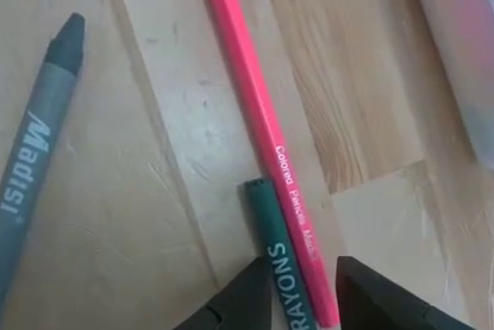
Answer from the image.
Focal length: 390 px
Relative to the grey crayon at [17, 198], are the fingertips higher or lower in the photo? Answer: lower
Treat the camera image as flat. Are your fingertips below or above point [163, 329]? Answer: above
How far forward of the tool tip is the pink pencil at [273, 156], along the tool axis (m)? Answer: roughly 0.017m
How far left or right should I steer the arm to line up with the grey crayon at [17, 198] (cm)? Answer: 6.9cm left
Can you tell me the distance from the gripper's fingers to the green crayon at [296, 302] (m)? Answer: roughly 0.012m
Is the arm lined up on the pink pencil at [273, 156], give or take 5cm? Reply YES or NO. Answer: YES
